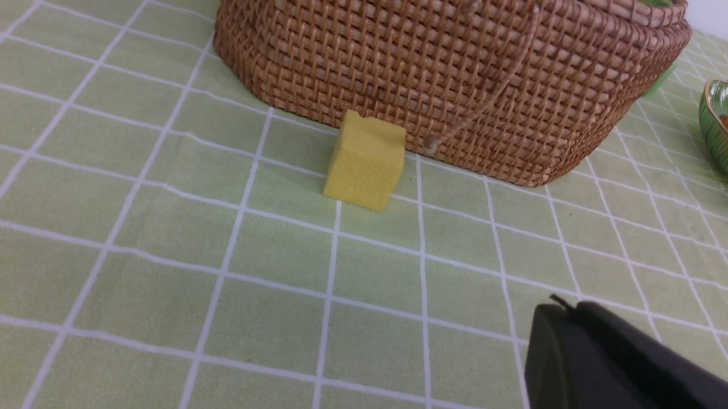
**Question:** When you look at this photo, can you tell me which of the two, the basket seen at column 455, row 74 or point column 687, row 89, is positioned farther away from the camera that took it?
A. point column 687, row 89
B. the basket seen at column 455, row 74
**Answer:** A. point column 687, row 89

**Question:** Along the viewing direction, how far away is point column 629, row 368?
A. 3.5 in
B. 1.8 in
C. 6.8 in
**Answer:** A. 3.5 in

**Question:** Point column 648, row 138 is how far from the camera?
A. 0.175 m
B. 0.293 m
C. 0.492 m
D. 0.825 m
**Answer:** C. 0.492 m

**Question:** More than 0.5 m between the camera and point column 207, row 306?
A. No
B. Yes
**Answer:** A. No

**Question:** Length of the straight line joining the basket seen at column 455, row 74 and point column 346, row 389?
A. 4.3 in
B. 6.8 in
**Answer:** B. 6.8 in

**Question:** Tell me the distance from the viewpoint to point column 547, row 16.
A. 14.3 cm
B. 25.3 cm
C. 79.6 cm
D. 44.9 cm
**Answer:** B. 25.3 cm

